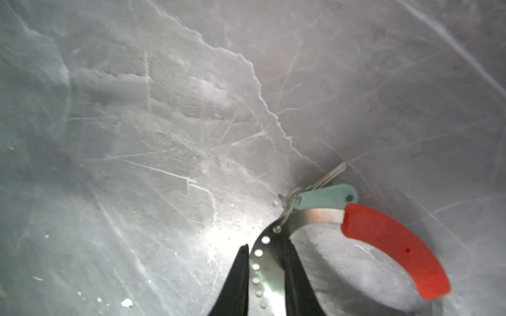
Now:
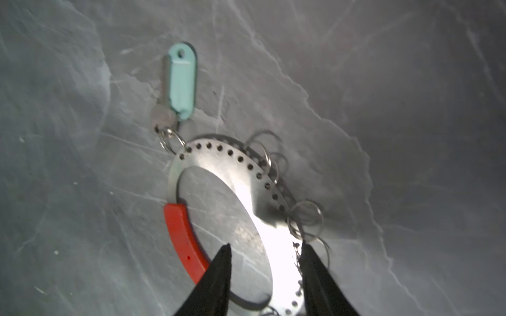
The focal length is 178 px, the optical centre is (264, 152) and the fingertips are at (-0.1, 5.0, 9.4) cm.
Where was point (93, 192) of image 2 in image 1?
[68, 171]
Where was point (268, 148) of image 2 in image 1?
[184, 84]
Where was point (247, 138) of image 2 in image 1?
[168, 82]
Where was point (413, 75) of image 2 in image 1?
out of view
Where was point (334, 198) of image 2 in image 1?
[238, 105]
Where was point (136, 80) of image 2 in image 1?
[86, 69]
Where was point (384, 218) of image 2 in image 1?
[276, 106]
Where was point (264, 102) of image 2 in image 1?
[174, 51]
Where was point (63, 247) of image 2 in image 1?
[50, 227]
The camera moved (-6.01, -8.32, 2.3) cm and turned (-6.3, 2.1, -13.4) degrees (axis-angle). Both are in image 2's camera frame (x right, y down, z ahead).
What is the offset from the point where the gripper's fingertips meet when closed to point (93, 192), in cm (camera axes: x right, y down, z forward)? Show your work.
In image 1: (68, 171)
Lens distortion: small
Corrected for the turn = (68, 171) rotated by (6.3, -2.1, 13.4) degrees = (54, 103)
Parallax in y = 103 − 192 = -89 px
Pixels from centre = 103 − 152 = -49 px
Depth = (focal length × move down − pixels from centre × move ahead) / parallax = (178 × (-8.32) − (-49) × 2.3) / (-89) = (-1480.96 − (-112.7)) / (-89) = -1368.26 / (-89) = 15.4 cm
Right of the camera ≈ -15.0 cm
Down from the camera ≈ 3.3 cm
From the fingertips = (right, down, depth) − fingertips = (-15.0, 3.3, 15.4) − (-0.1, 5.0, 9.4) = (-14.9, -1.7, 6.0) cm
Between the fingers? no
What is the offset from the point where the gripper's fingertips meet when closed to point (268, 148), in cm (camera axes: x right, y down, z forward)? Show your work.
In image 1: (184, 84)
Lens distortion: small
Corrected for the turn = (184, 84) rotated by (6.3, -2.1, 13.4) degrees = (193, 40)
Parallax in y = 40 − 148 = -108 px
Pixels from centre = 40 − 152 = -112 px
Depth = (focal length × move down − pixels from centre × move ahead) / parallax = (178 × (-8.32) − (-112) × 2.3) / (-108) = (-1480.96 − (-257.6)) / (-108) = -1223.36 / (-108) = 11.3 cm
Right of the camera = (x − centre x) × depth / focal length = (268 − 264) × 11.3 / 178 = 0.3 cm
Down from the camera = (y − centre y) × depth / focal length = (148 − 152) × 11.3 / 178 = -0.3 cm
From the fingertips = (right, down, depth) − fingertips = (0.3, -0.3, 11.3) − (-0.1, 5.0, 9.4) = (0.4, -5.3, 1.9) cm
Between the fingers? no
